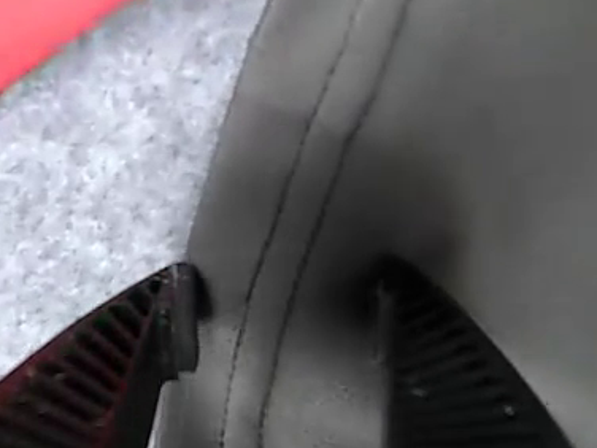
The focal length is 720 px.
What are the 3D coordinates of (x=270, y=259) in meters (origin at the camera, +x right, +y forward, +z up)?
(-0.005, 0.121, -0.006)

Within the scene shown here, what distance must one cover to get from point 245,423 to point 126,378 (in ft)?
0.139

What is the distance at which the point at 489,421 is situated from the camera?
9.1 cm

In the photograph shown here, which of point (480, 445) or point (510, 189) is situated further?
point (510, 189)

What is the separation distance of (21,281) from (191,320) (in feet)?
0.102

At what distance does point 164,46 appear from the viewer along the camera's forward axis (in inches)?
4.04

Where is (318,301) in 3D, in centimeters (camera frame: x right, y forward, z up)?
(0.3, 12.5, -1.3)

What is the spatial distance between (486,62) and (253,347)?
0.061m

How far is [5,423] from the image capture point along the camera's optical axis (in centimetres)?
8.9

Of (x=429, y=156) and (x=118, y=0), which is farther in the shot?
(x=429, y=156)

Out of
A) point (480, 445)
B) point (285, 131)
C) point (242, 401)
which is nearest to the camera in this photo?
point (480, 445)

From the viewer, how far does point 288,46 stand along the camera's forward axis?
0.341 ft

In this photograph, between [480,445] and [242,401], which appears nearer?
[480,445]

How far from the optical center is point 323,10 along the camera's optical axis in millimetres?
101

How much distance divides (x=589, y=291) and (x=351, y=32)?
59mm

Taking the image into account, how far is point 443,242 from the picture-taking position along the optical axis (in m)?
0.121

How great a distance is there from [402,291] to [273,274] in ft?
0.070

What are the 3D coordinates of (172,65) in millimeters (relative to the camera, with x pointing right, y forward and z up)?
(-19, 104, 23)

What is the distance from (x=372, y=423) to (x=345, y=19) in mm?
74

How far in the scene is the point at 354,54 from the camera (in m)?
0.105

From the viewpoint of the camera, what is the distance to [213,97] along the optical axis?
0.108m

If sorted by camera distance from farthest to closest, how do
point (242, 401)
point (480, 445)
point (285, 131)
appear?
point (242, 401)
point (285, 131)
point (480, 445)

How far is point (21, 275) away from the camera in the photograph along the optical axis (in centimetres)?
12.1
